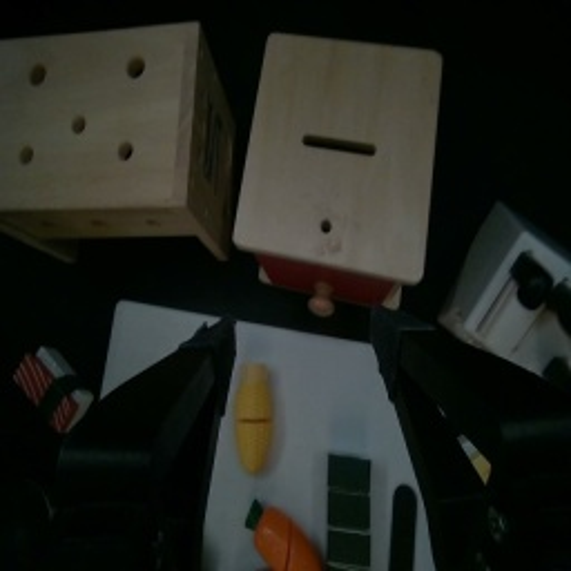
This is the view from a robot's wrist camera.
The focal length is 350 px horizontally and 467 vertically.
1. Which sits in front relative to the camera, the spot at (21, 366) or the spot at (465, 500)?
The spot at (465, 500), I think.
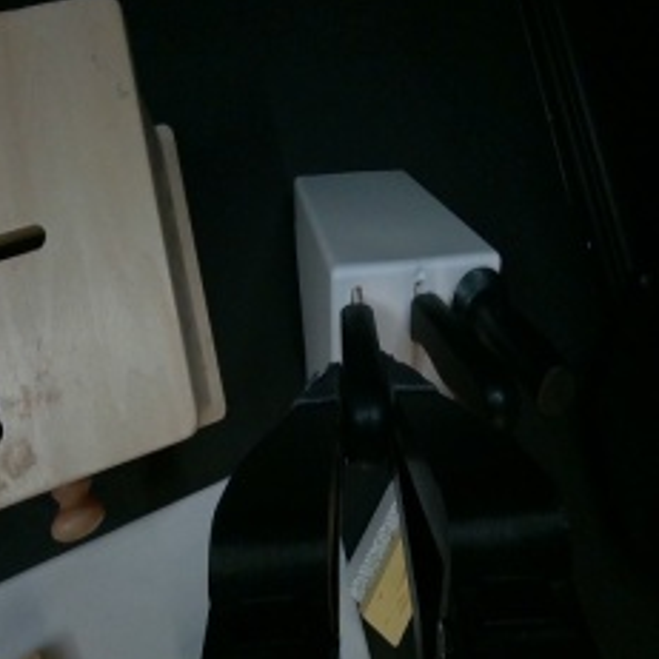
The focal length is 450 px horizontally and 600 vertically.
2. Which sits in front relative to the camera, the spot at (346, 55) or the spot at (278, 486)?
The spot at (278, 486), I think.
